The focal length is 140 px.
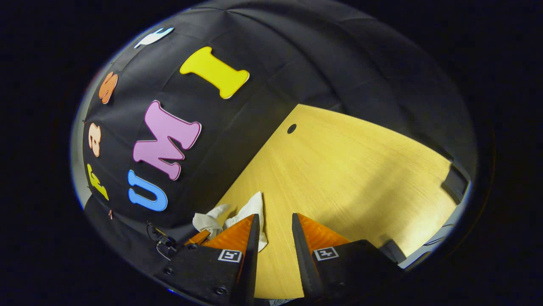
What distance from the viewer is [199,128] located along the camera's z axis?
542mm

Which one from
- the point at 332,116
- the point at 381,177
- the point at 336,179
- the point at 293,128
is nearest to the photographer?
the point at 381,177

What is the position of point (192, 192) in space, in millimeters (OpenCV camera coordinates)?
(-457, 236, 660)

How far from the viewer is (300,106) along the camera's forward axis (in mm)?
622

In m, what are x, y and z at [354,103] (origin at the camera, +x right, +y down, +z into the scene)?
(0.393, -0.286, 0.518)

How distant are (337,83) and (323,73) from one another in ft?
0.285

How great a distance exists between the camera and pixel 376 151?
0.726 feet

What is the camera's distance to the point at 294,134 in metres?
0.515

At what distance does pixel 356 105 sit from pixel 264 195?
613mm

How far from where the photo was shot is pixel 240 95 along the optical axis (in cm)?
55.3

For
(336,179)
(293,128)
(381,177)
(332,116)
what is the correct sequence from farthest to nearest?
(293,128) > (332,116) > (336,179) > (381,177)

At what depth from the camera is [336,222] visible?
210 mm

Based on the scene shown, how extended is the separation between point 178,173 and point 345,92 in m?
0.938

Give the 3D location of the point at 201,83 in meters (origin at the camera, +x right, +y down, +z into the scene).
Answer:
(-0.305, -0.358, 0.449)

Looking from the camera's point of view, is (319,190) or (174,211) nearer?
(319,190)

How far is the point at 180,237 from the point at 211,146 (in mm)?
940

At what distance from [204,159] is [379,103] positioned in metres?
0.869

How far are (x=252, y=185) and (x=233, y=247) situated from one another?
1.587ft

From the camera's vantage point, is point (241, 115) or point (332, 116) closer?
point (332, 116)

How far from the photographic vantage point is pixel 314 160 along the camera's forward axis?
0.352m

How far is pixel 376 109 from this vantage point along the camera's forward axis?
0.445 meters

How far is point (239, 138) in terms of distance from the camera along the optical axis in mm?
647
